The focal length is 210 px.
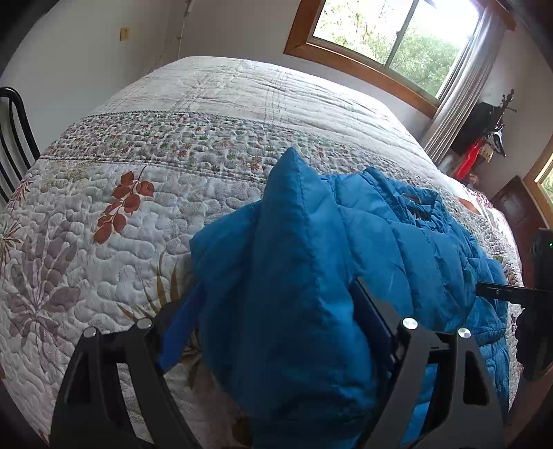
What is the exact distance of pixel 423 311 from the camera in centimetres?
13.8

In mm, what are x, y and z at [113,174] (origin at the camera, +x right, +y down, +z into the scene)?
(-211, -69, 208)

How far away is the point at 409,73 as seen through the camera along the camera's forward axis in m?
1.224

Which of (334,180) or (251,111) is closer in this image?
(334,180)

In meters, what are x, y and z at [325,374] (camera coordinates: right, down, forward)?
(0.018, 0.056, 0.066)

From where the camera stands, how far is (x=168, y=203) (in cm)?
20.5

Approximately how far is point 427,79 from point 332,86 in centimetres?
148.5

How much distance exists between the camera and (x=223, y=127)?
0.314 meters

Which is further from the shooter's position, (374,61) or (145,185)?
(374,61)

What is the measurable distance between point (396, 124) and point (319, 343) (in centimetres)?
83.6

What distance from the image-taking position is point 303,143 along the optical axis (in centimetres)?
33.1

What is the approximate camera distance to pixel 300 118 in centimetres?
40.2

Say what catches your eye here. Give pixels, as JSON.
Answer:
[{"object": "quilted bedspread", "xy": [86, 249]}]

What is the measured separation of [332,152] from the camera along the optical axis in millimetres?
341

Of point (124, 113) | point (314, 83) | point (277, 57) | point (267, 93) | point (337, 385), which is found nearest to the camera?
point (337, 385)

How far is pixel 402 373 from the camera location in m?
0.045

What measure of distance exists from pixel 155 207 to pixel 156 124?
0.193 metres

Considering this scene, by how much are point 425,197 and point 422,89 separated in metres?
1.877
